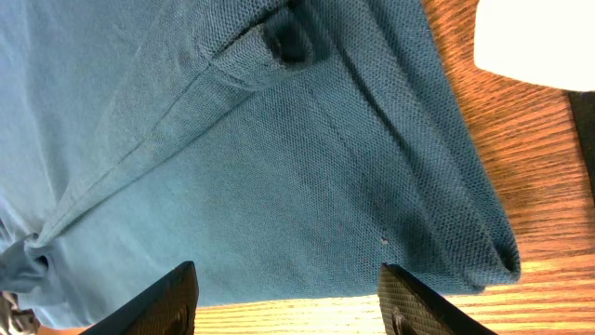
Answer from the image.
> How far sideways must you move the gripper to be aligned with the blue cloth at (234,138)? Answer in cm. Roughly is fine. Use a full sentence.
For the fingers to line up with the blue cloth at (234,138), the hand should shift 3cm to the left.
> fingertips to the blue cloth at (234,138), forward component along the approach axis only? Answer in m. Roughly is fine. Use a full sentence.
In the pointing direction, the distance still to close between the jaws and the blue cloth at (234,138) is 0.06m.
